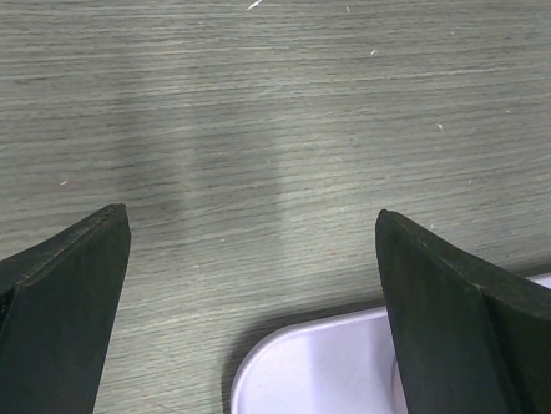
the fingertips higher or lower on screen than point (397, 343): higher
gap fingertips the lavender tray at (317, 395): 13.7 centimeters
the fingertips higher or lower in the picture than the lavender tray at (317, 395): higher
